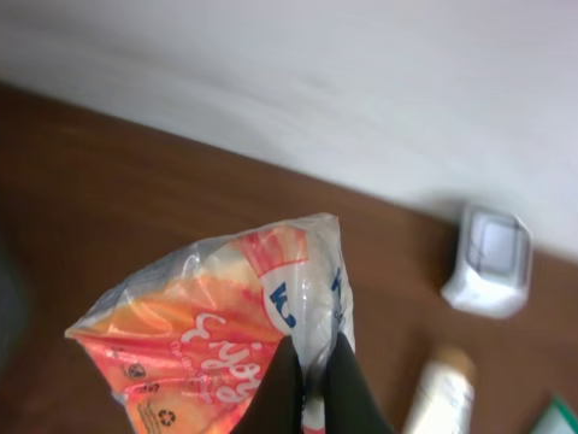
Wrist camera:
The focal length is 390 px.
the spot at (230, 217) camera range:
554 millimeters
point-to-point distance the spot at (230, 217)–the spot at (123, 198):
144 millimeters
closer one (the spot at (34, 405), the spot at (323, 207)):
The spot at (34, 405)
larger camera distance the spot at (59, 293) or the spot at (123, 198):
The spot at (123, 198)
the spot at (270, 199) distance to camera:
580 millimeters
distance the spot at (270, 199) to the spot at (502, 166):
320 millimeters
est. distance the spot at (59, 293) to the spot at (323, 207):
353 millimeters
the spot at (502, 166) camera depth:
487 millimeters
